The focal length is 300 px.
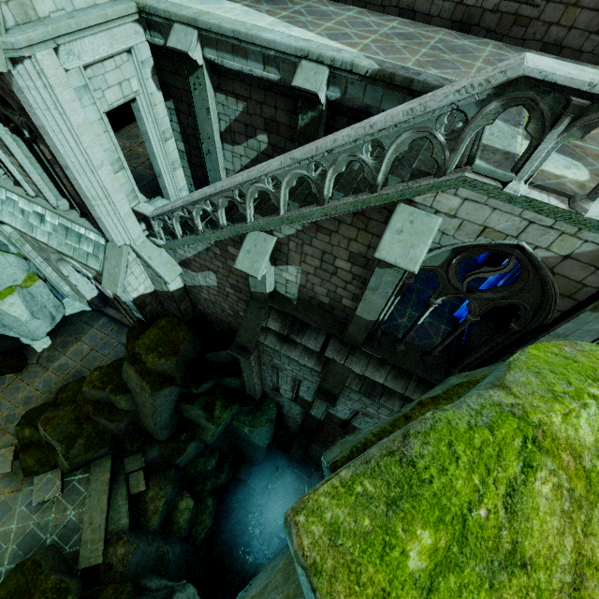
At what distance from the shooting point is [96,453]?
12172 millimetres

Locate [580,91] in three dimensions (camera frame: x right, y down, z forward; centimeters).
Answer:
(297, -220, 316)

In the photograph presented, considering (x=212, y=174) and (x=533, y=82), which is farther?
(x=212, y=174)

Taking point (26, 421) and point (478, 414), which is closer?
point (478, 414)

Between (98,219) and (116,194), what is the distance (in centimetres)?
110

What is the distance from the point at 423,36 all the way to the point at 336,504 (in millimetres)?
9737

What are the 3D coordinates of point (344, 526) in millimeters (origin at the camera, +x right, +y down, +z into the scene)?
(356, 1782, 2352)

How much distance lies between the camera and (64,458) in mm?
11773

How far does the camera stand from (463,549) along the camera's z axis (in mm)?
2211

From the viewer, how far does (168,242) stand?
9.97 meters

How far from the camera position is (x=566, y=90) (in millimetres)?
3211

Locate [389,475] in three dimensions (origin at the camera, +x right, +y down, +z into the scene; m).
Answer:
(0.74, 1.45, 2.46)

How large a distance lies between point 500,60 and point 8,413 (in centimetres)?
2188

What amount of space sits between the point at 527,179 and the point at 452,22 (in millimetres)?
6561

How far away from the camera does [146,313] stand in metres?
12.3

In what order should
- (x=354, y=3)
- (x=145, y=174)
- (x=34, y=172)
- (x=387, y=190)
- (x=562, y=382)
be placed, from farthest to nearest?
(x=145, y=174), (x=34, y=172), (x=354, y=3), (x=387, y=190), (x=562, y=382)

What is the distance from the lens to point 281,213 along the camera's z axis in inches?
259

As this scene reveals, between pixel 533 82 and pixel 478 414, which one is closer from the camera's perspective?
pixel 478 414

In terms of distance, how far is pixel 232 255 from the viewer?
8961 mm

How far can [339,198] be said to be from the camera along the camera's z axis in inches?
226

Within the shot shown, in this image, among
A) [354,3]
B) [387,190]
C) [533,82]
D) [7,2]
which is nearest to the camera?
[533,82]

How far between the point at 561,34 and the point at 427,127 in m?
6.44

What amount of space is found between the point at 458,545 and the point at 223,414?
12345 millimetres
